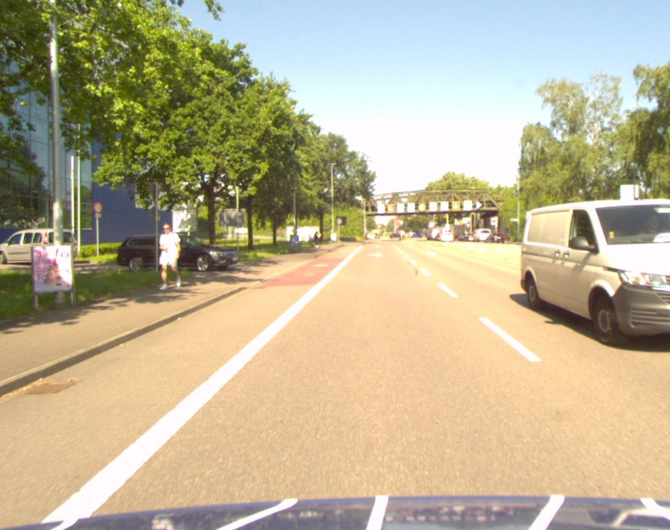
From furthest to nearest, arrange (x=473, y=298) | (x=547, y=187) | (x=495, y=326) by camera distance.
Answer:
(x=547, y=187) > (x=473, y=298) > (x=495, y=326)

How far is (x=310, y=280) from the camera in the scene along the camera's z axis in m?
18.7

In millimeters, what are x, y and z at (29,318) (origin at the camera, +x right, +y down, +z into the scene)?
(-5634, 971, 10392)

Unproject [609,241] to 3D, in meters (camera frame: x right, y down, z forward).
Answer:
(4.81, -0.41, 8.57)

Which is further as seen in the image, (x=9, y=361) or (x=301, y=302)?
(x=301, y=302)

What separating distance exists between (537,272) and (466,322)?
1.53 meters

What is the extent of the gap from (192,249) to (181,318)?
10376 millimetres

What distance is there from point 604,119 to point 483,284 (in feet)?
167

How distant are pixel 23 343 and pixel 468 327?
22.7ft

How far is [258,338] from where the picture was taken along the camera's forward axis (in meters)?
8.73

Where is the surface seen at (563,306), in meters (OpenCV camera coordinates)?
(3.62, 0.64, 7.85)

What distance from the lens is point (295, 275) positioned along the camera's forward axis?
20905mm

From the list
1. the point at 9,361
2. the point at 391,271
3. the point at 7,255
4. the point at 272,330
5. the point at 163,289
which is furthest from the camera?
the point at 7,255

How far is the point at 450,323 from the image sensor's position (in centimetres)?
927

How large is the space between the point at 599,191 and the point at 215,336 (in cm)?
5435

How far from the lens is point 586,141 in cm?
4820

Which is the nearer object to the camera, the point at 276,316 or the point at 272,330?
the point at 272,330

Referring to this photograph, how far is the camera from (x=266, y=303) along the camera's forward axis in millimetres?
12867

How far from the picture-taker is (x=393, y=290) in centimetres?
1466

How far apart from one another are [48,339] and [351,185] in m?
60.9

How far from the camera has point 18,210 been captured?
7333 cm

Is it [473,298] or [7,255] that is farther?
[7,255]

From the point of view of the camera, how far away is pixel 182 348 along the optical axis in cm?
825
